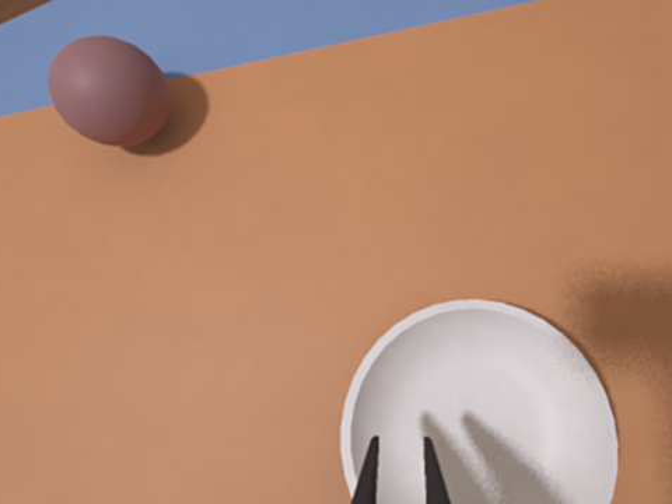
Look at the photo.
With respect to the gripper, is the bowl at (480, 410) located on the left or on the right?
Right
Along the gripper's axis, how far is point (72, 114) ahead of the jaws?
Approx. 7.0 cm
How much approach distance remains between the fingertips and point (301, 249)?
Approx. 6.8 cm
